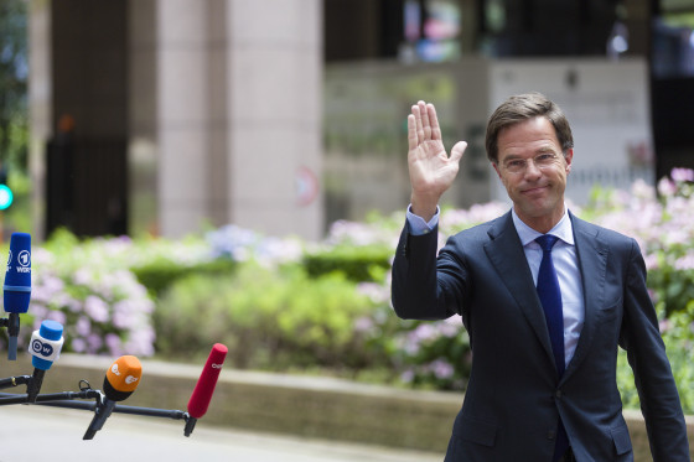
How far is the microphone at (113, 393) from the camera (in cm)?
487.1
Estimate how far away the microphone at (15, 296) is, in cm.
503.5
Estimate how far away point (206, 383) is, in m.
5.203
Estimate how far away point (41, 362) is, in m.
4.820
